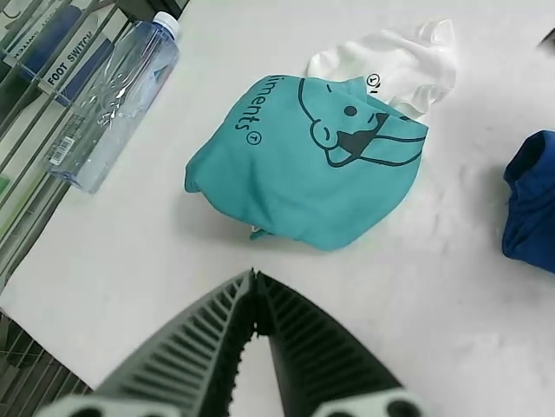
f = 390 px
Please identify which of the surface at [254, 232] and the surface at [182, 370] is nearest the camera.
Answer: the surface at [182, 370]
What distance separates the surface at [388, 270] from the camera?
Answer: 29.4 centimetres
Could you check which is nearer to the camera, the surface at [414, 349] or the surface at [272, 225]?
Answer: the surface at [414, 349]
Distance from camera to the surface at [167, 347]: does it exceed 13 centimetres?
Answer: nope
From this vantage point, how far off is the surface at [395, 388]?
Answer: 7.9 centimetres
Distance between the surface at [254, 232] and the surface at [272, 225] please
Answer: 3.2 centimetres
